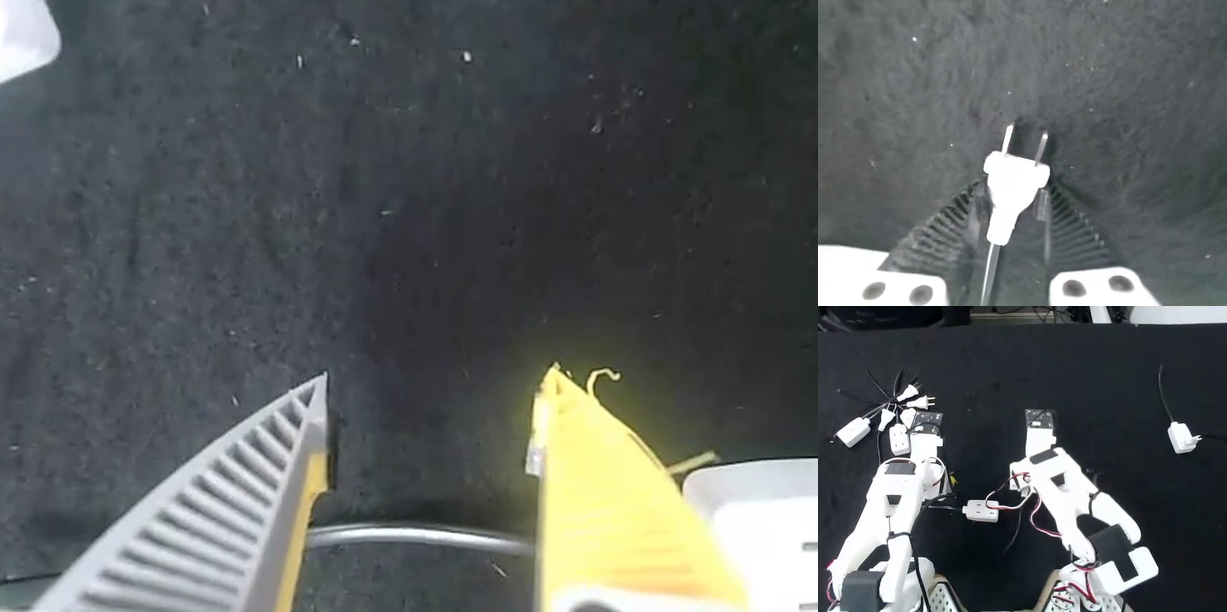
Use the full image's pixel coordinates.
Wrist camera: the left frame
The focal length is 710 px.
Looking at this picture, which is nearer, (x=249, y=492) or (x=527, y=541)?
(x=249, y=492)

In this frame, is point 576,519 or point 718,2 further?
point 718,2

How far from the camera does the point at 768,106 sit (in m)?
0.131

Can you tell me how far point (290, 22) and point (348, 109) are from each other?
1.9cm

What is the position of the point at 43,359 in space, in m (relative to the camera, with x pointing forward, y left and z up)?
(0.141, 0.072, -0.011)

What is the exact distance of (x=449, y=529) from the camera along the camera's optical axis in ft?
0.476

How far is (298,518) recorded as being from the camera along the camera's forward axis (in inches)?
4.04

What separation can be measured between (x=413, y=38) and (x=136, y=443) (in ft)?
0.315

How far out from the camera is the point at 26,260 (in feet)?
0.451

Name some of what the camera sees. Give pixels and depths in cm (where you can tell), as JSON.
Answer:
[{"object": "thin cable", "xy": [411, 533]}, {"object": "white outlet block", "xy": [815, 550], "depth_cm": 12.2}]

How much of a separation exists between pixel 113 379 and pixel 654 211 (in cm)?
11.0

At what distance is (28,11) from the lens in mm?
123

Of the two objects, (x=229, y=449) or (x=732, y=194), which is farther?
(x=732, y=194)

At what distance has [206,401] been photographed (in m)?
0.142

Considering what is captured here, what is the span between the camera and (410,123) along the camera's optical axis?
0.132 meters

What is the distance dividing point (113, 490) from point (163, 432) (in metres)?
0.016

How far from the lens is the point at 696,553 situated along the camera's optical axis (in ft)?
0.275

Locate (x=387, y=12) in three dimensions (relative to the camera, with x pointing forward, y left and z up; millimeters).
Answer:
(129, 4, 53)
